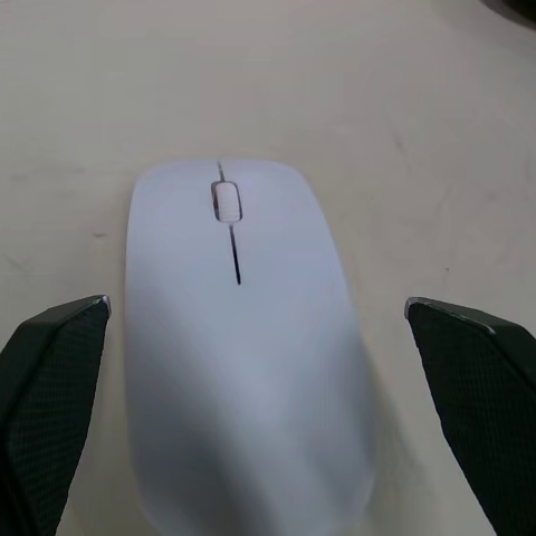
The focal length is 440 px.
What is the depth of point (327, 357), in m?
0.096
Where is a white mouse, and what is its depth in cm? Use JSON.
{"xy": [250, 401], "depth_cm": 8.7}
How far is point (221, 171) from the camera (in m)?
0.130
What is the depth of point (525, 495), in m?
0.064
